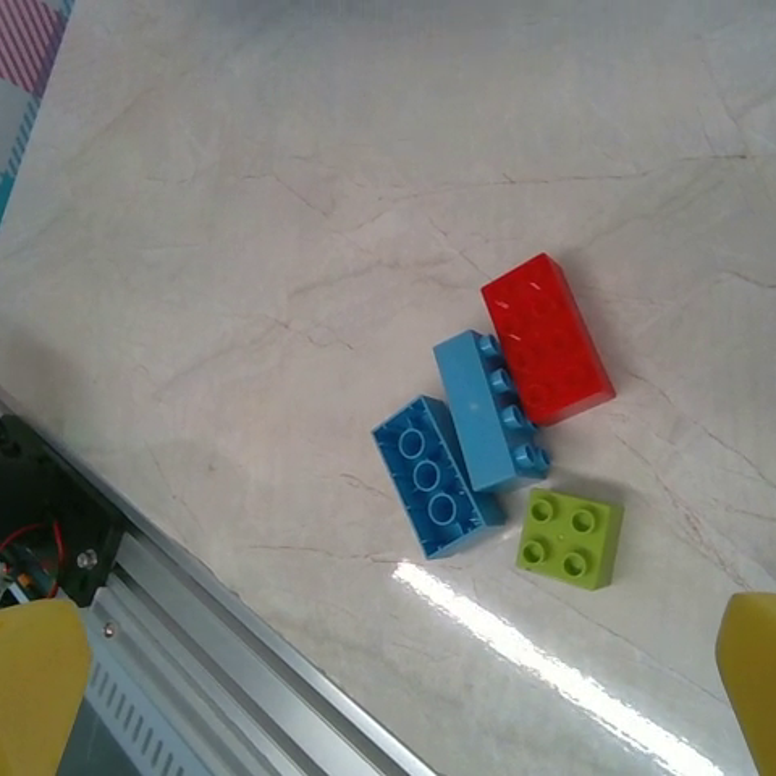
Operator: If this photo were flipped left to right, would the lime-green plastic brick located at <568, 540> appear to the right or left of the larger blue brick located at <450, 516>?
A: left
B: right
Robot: A: left
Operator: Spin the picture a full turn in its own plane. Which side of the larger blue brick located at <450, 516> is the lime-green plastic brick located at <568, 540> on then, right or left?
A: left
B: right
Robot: B: right
